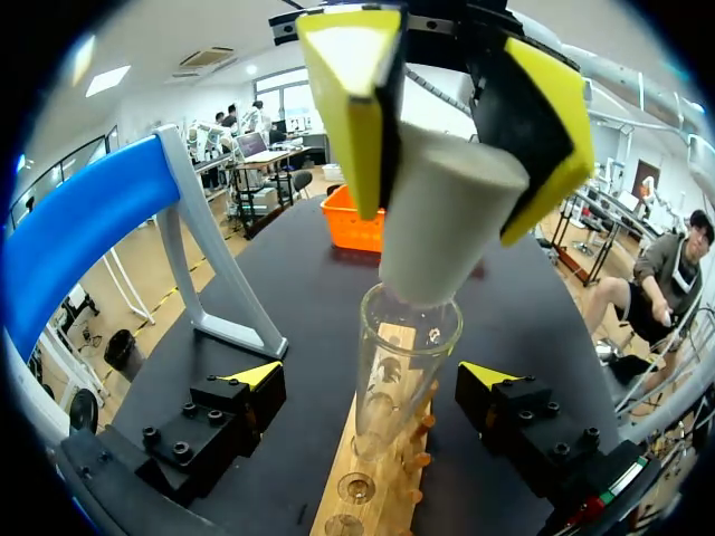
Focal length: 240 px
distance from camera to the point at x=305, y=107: 426.0 cm.
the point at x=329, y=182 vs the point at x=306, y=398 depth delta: 316.8 cm.
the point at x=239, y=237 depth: 210.6 cm.
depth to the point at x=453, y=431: 19.4 cm.
